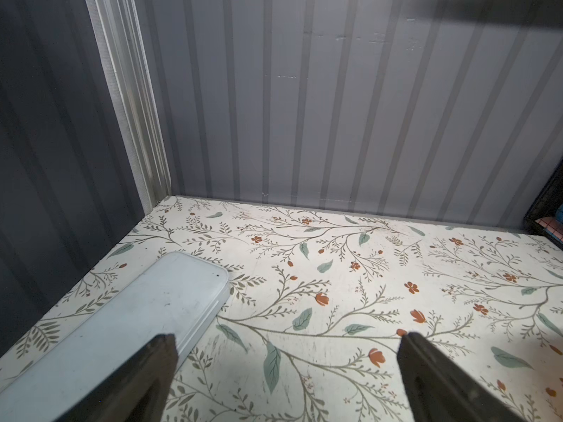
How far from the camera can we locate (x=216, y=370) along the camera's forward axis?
20.6 cm

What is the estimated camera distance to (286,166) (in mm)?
432

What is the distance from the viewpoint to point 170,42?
0.357 metres

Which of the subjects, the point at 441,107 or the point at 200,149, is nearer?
the point at 441,107

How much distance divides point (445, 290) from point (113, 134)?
50.9 cm

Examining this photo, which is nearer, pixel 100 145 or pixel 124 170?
pixel 100 145

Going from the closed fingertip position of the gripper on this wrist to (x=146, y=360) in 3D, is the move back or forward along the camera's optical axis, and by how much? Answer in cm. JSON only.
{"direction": "back", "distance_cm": 1.7}

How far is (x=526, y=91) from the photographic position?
1.099 ft

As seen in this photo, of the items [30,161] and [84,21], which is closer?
[30,161]

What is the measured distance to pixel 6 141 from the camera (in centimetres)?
23.6

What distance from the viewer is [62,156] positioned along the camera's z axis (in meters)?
0.292

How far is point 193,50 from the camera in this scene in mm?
359

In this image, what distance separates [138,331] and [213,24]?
0.372 metres

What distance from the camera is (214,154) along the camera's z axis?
1.437ft

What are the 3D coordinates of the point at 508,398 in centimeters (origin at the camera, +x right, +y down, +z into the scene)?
(19.3, 15.0, 19.9)

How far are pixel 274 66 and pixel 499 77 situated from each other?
320mm

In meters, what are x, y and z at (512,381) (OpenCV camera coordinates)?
(0.207, 0.143, 0.210)

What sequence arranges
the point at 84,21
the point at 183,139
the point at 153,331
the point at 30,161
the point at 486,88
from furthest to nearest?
the point at 183,139
the point at 486,88
the point at 84,21
the point at 30,161
the point at 153,331

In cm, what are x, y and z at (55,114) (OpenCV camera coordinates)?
(-26.6, -10.6, 28.0)

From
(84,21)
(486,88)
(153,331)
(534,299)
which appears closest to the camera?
(153,331)

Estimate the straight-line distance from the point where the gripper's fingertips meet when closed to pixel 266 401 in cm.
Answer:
13.3

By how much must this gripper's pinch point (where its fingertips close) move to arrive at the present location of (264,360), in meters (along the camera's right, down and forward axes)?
(-0.016, 0.076, 0.119)

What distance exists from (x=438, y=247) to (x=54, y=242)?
0.516 m

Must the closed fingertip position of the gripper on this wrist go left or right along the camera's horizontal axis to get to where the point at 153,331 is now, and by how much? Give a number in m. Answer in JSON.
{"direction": "left", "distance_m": 0.109}

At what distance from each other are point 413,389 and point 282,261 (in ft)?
0.776

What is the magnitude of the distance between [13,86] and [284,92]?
30.8 cm

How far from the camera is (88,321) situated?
202mm
